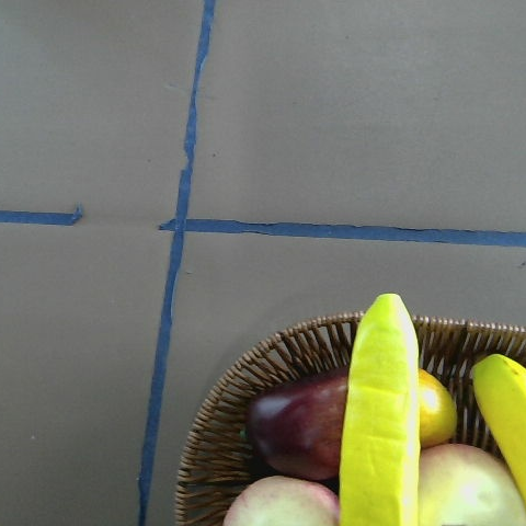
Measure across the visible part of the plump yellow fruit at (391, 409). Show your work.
True span ≈ 3.5 cm
Opposite edges: (345, 409), (418, 409)
Apparent span = 418 - 345 = 73 px
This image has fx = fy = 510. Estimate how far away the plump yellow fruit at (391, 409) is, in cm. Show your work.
Depth = focal length × true span / apparent span = 510 × 3.5 / 73 = 24.5 cm
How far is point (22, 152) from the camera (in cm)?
44.1
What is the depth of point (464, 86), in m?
0.368
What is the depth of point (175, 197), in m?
0.401
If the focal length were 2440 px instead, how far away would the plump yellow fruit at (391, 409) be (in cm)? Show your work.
Depth = focal length × true span / apparent span = 2440 × 3.5 / 73 = 117.0 cm
